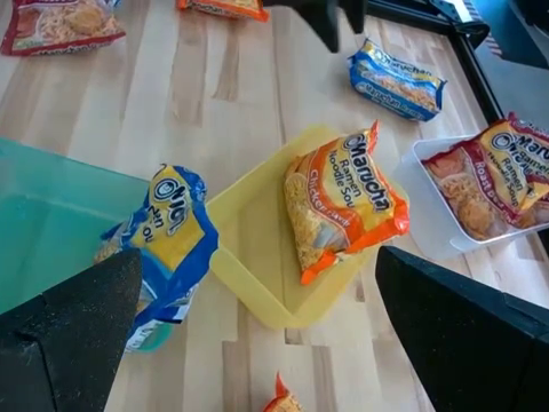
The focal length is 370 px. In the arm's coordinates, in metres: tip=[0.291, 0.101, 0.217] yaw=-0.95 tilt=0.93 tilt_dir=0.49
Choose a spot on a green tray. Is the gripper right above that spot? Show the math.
Green tray: at (6, 229)
Spot straight below the gripper: (194, 375)
Gap right in the picture ~ -0.170 m
Gap up in the picture ~ 0.108 m
Picture right, in the arm's axes = (cos(yaw), sin(yaw)) = (cos(-0.95), sin(-0.95)) = (0.582, -0.813)
Picture up, in the arm's axes = (-sin(yaw), cos(yaw)) = (0.813, 0.582)
Move = gap right * picture right + gap up * picture up = -0.170 * (0.582, -0.813) + 0.108 * (0.813, 0.582) = (-0.011, 0.201) m
New position = tip + move = (0.291, 0.101) + (-0.011, 0.201) = (0.280, 0.302) m
Length of the move = sqrt((-0.011)**2 + 0.201**2) = 0.201 m
Lined up (within 0.02 m)? 0.201 >= 0.02, so no
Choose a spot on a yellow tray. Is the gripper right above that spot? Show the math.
Yellow tray: at (253, 285)
Spot straight below the gripper: (194, 375)
Gap right in the picture ~ 0.044 m
Gap up in the picture ~ 0.070 m
Picture right, in the arm's axes = (cos(yaw), sin(yaw)) = (cos(-0.95), sin(-0.95)) = (0.582, -0.813)
Picture up, in the arm's axes = (-sin(yaw), cos(yaw)) = (0.813, 0.582)
Move = gap right * picture right + gap up * picture up = 0.044 * (0.582, -0.813) + 0.070 * (0.813, 0.582) = (0.083, 0.005) m
New position = tip + move = (0.291, 0.101) + (0.083, 0.005) = (0.374, 0.106) m
Length of the move = sqrt(0.083**2 + 0.005**2) = 0.083 m
Lined up (within 0.02 m)? 0.083 >= 0.02, so no
